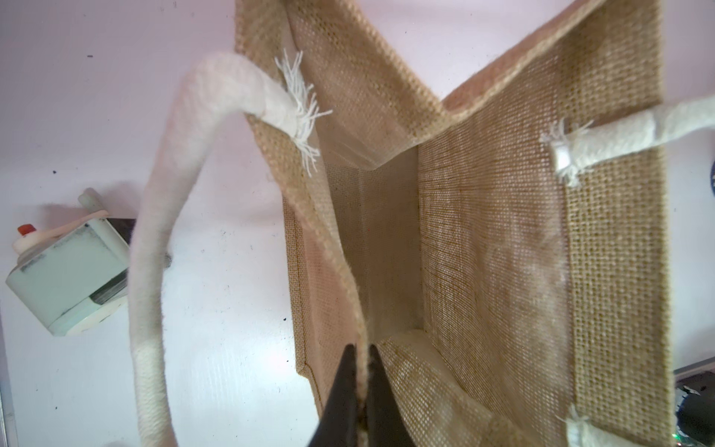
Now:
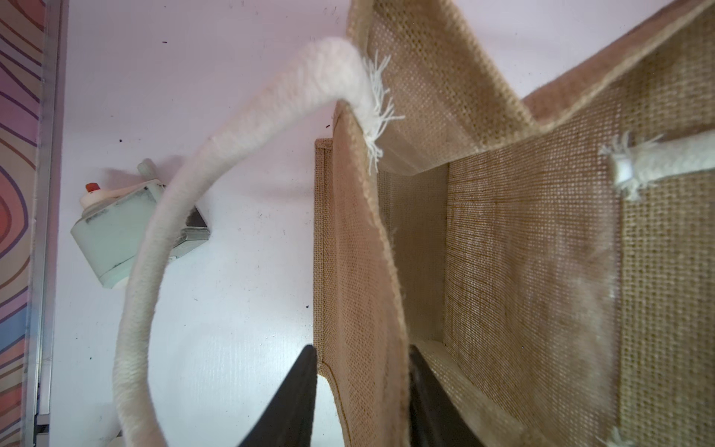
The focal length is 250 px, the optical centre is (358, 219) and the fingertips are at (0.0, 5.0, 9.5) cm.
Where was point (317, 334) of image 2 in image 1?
[298, 337]
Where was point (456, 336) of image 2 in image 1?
[435, 323]
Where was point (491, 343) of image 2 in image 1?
[465, 328]
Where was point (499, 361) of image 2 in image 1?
[474, 345]
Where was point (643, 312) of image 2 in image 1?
[591, 293]
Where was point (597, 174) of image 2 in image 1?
[541, 162]
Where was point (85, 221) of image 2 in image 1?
[20, 270]
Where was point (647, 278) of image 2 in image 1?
[591, 261]
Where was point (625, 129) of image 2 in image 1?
[561, 115]
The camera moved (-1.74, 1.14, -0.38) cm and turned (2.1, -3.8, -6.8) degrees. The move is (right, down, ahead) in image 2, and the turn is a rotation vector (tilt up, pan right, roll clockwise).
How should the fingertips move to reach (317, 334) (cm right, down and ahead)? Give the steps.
Same point in image 1: (298, 337)
Lens distortion: small, but non-square pixels can throw off triangulation
Depth ≈ 27.9 cm
Right of the camera ≈ -4.5 cm
Down from the camera ≈ 12.0 cm
Offset = (right, down, depth) − fingertips = (-4.5, 12.0, 27.9) − (0.0, 5.0, 9.5) = (-4.5, 7.0, 18.4) cm
Between the fingers? no
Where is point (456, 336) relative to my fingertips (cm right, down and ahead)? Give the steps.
Same point in image 1: (435, 323)
Lens distortion: small
With the camera's turn undone = (435, 323) rotated by (-2.1, 3.8, 6.8) degrees = (441, 346)
Disparity in x = 441 − 456 = -15 px
Pixels from centre = 441 − 358 = 83 px
Depth = (focal length × move right − pixels from centre × move ahead) / disparity = (250 × (-1.74) − 83 × (-0.38)) / (-15) = (-435 − (-31.54)) / (-15) = -403.46 / (-15) = 26.9 cm
Right of the camera ≈ 10.6 cm
Down from the camera ≈ 11.8 cm
Offset = (right, down, depth) − fingertips = (10.6, 11.8, 26.9) − (0.0, 5.0, 9.5) = (10.6, 6.8, 17.4) cm
Between the fingers? no
